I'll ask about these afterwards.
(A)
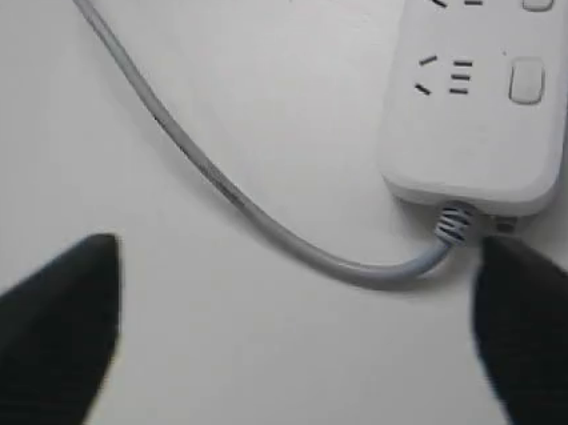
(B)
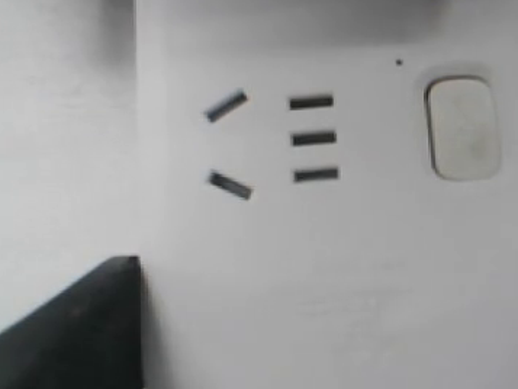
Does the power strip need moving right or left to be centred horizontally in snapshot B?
Left
